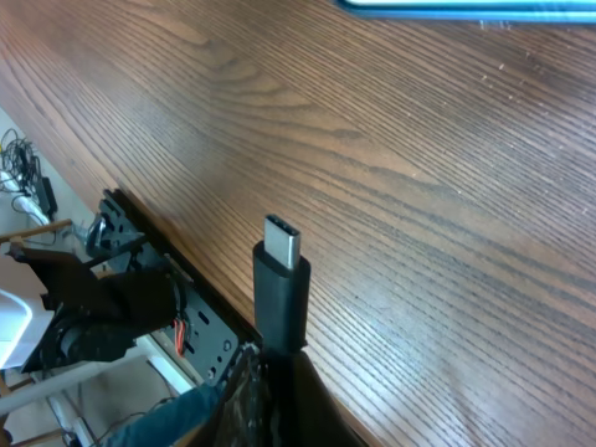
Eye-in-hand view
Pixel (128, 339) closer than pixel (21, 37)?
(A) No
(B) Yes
B
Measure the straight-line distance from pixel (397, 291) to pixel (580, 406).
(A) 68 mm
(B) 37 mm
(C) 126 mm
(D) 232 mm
C
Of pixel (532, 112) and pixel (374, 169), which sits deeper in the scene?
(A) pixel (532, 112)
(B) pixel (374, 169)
B
